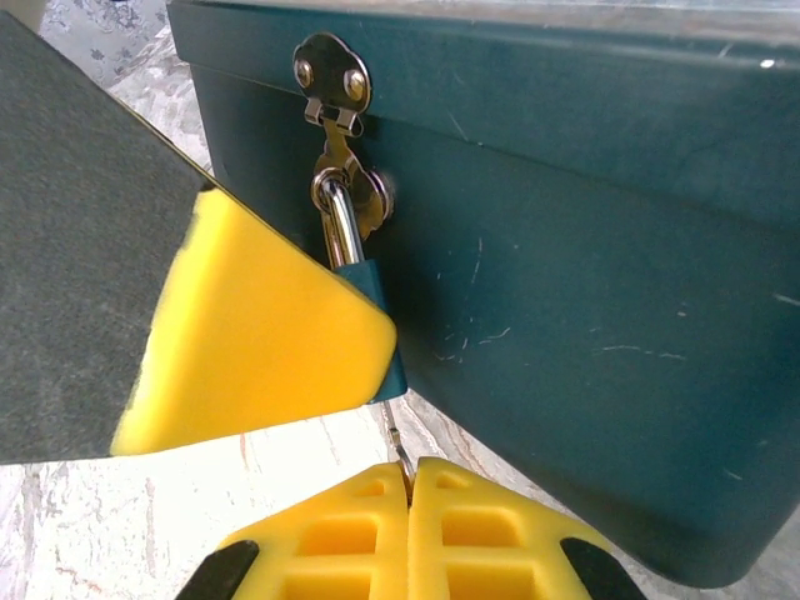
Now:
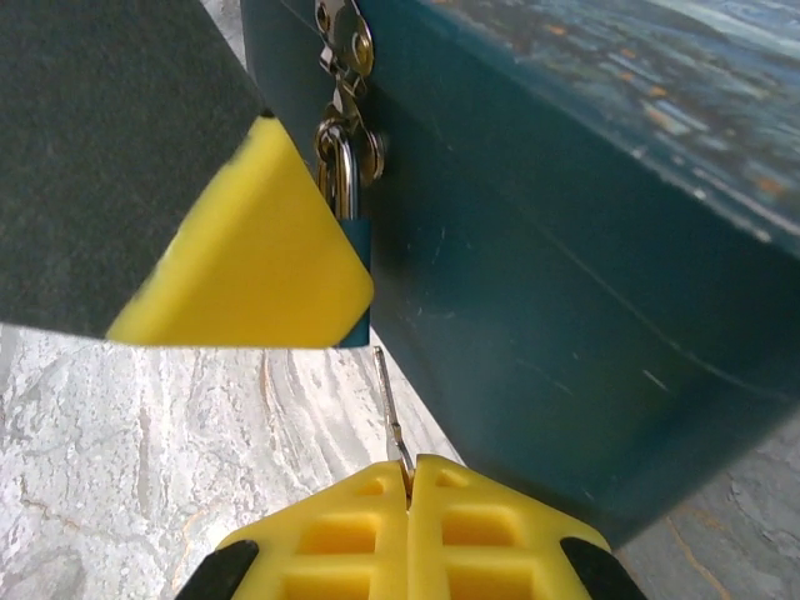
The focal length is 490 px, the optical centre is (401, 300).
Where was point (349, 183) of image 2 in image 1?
moved
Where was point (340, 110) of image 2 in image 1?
moved
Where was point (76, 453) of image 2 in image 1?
[97, 522]
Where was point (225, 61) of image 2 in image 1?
moved
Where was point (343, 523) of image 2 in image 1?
moved
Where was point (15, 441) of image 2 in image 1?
[50, 515]
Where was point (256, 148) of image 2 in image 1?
moved
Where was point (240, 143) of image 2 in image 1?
moved
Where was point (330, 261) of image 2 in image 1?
moved
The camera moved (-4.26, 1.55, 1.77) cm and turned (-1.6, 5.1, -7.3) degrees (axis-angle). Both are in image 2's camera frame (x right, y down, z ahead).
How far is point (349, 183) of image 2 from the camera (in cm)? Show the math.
Match in image 1: it moved, so can't triangulate
Depth ≈ 9.0 cm
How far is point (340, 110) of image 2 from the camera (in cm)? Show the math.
Match in image 1: it moved, so can't triangulate
Depth ≈ 9.1 cm
